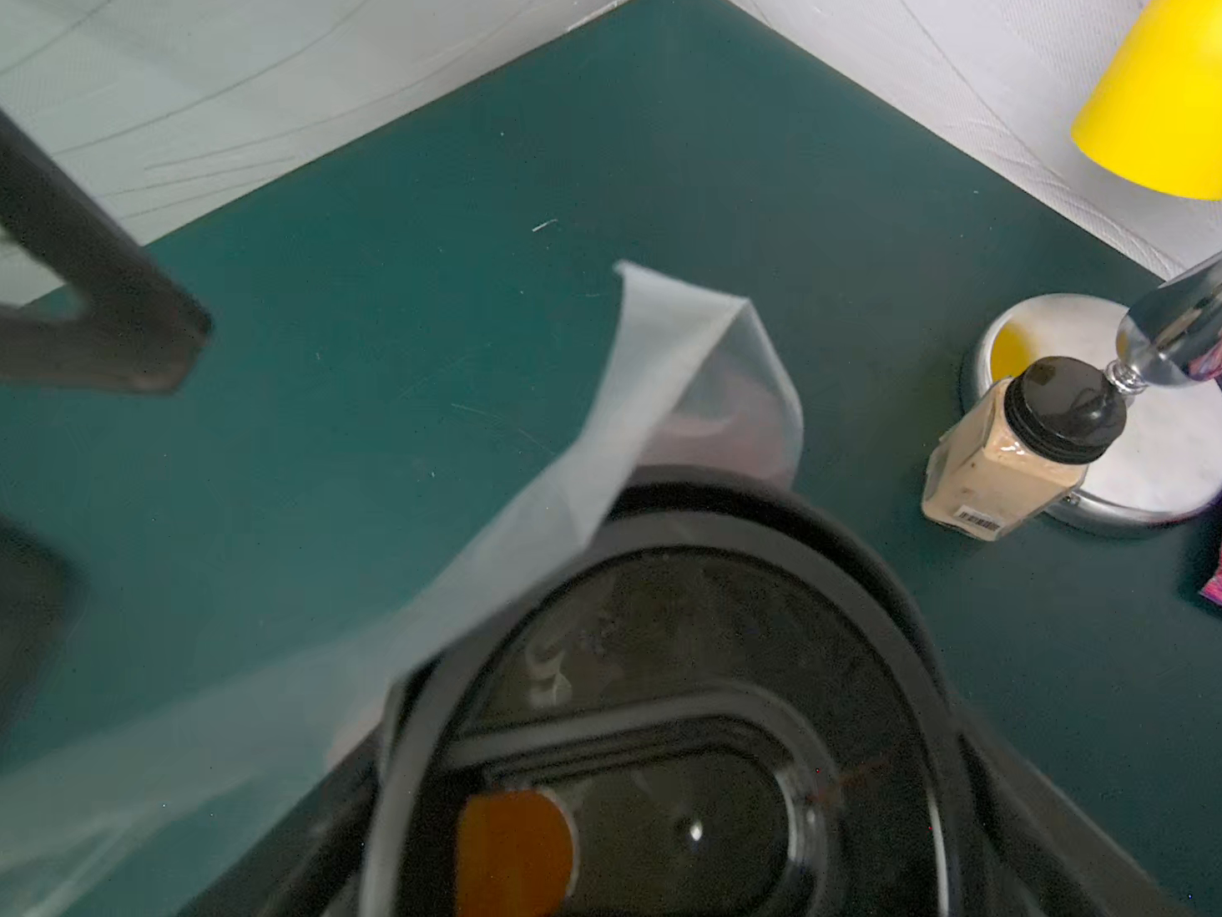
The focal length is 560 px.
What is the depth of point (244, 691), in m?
0.27
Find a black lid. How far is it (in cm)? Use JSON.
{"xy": [1061, 407], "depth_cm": 23.5}
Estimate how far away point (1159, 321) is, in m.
0.27
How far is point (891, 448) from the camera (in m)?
0.34
